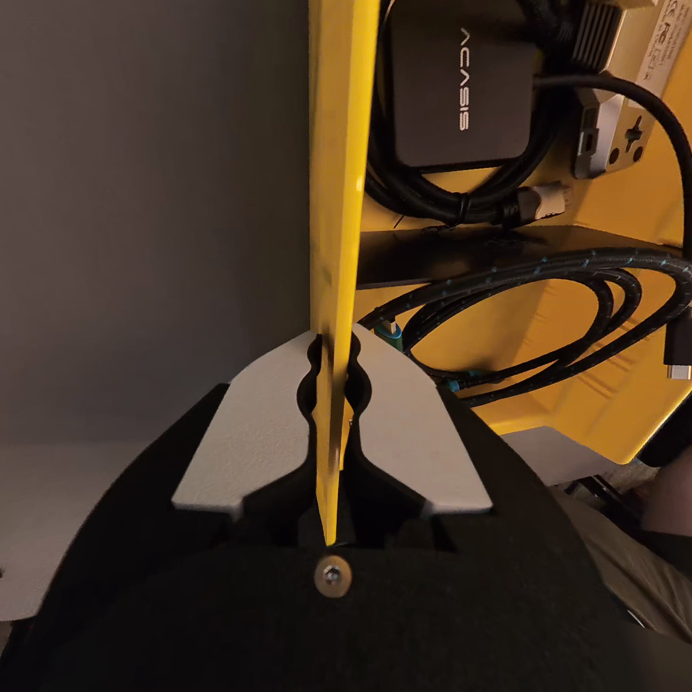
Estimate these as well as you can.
**Question:** Does the black box at <458, 92> fall at a range of less than 29 cm from the camera?
**Answer:** yes

**Question:** Does point <597, 97> fall at a range of less than 8.9 cm from the camera?
**Answer:** no

**Question:** Does the yellow bin at <341, 138> fall at a range of less than 5 cm from the camera?
**Answer:** no

**Question:** Does the black plug at <682, 347> fall at a range of less than 7 cm from the camera?
**Answer:** no

**Question:** Does point <605, 136> fall at a range of less than 7 cm from the camera?
**Answer:** no

**Question:** Does point <341, 134> fall at a range of less than 4.5 cm from the camera?
**Answer:** no

